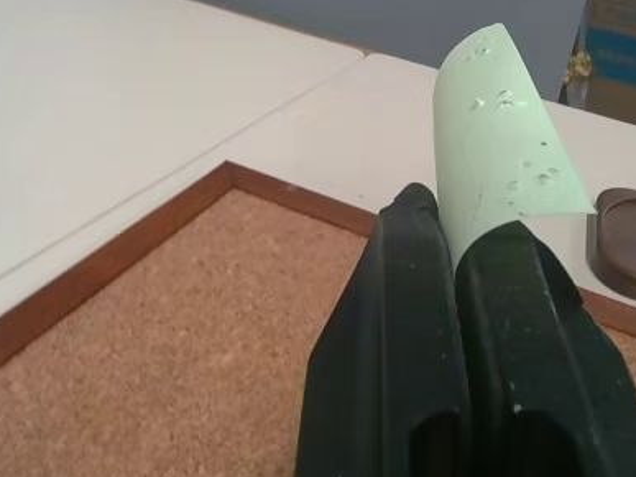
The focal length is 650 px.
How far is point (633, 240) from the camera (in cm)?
33.9
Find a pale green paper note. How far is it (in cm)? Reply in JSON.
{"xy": [505, 170], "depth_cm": 8.4}
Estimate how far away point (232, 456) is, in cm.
19.6
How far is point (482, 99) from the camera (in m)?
0.10
